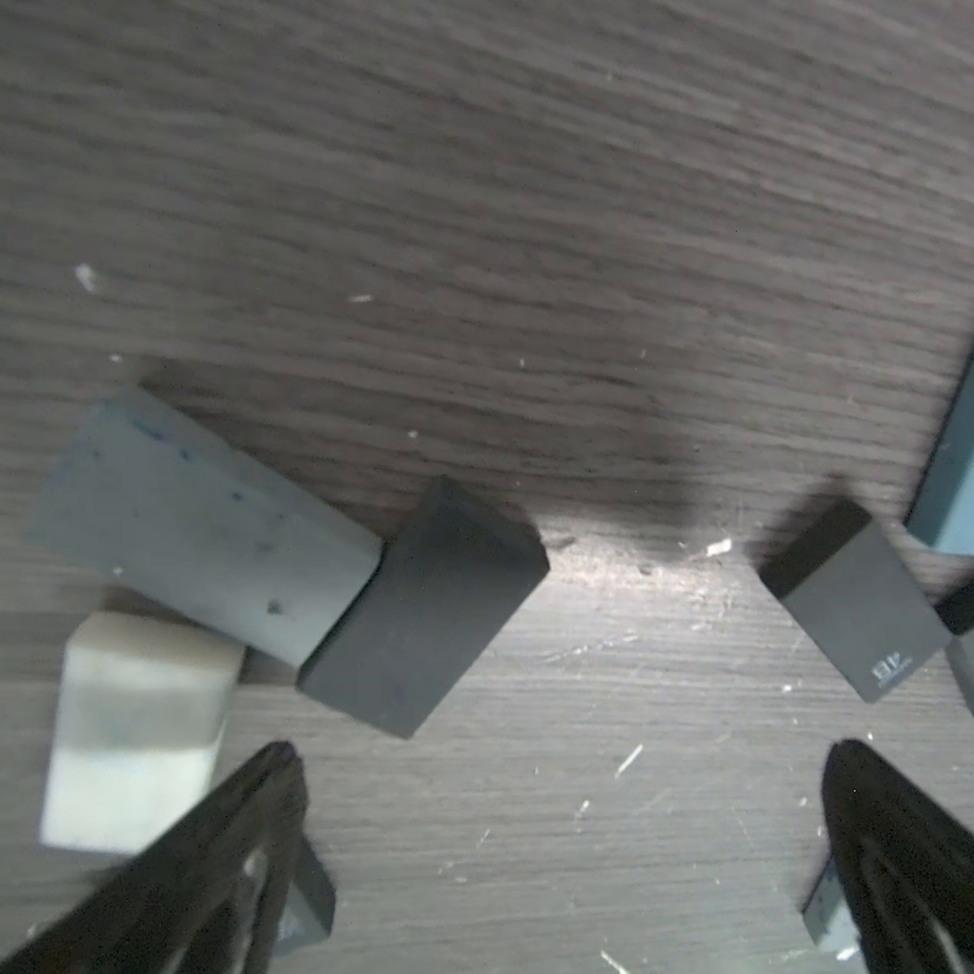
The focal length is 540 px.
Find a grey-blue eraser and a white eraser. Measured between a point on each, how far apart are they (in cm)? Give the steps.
Grey-blue eraser: pixel (198, 530), depth ≈ 8.2 cm
White eraser: pixel (140, 724), depth ≈ 9.4 cm
Offset across the image ≈ 3.7 cm
Depth offset = 9.4 − 8.2 = 1.2 cm
Total distance = √(offset across the image² + depth offset²) = √(3.7² + 1.2²) = 3.9 cm
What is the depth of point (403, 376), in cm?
9.0
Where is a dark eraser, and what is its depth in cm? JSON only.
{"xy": [425, 617], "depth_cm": 9.7}
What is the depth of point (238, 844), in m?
0.078
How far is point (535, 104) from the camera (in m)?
0.079
